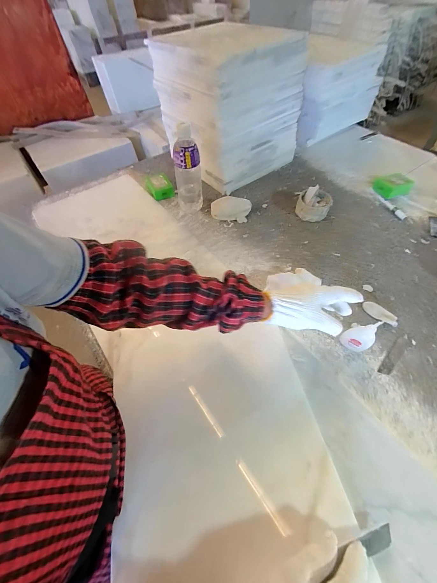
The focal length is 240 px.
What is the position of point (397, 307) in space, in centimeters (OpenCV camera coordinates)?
(36.8, 3.4, 48.2)

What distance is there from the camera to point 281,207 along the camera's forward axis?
66.6 centimetres

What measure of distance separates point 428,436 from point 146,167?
0.966 metres

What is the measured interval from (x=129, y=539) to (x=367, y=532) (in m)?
0.296

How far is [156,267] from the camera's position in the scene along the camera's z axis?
0.304 meters

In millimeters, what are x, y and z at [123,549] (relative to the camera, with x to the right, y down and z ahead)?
(-117, 317, 289)

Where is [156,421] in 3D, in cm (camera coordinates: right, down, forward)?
(-9.7, 20.4, 36.8)

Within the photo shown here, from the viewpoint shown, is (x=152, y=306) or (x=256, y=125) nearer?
(x=152, y=306)

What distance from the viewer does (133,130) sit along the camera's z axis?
179.5 centimetres

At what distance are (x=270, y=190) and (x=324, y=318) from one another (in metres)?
0.505

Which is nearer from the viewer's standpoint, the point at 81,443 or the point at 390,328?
the point at 81,443

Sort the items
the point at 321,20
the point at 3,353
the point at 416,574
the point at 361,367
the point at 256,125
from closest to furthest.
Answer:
1. the point at 3,353
2. the point at 416,574
3. the point at 361,367
4. the point at 256,125
5. the point at 321,20

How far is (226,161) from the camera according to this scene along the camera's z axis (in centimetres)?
65.8

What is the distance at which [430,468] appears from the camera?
33.1cm

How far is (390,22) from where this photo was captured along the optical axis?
1489 mm

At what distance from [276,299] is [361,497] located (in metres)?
0.287

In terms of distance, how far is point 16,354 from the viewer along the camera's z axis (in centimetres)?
19.4

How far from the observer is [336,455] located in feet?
1.114

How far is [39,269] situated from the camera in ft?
0.706

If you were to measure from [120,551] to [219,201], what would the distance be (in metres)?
0.681

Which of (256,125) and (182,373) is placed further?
(256,125)

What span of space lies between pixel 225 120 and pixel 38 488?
28.27 inches

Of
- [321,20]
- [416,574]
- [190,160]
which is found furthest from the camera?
[321,20]
